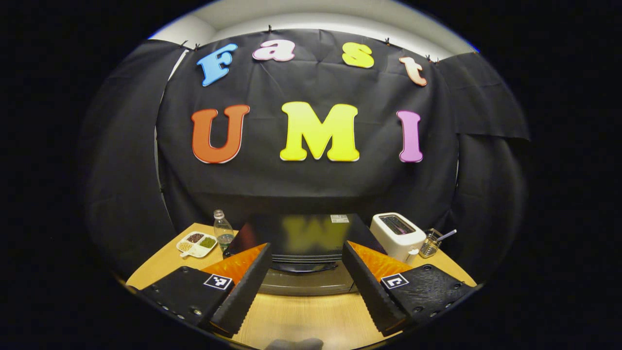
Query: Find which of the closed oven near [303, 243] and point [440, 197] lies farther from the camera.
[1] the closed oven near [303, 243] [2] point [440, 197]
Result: [2] point [440, 197]
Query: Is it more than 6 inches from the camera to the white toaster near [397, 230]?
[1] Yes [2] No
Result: [1] Yes
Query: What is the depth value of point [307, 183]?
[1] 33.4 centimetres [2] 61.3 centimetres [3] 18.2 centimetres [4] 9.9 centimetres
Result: [2] 61.3 centimetres
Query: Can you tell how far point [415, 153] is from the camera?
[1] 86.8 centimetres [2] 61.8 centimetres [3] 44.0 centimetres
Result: [2] 61.8 centimetres
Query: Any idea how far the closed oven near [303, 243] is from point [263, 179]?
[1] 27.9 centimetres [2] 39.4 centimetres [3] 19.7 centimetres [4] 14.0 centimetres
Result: [2] 39.4 centimetres
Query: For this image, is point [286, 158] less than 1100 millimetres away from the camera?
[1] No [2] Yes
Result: [2] Yes
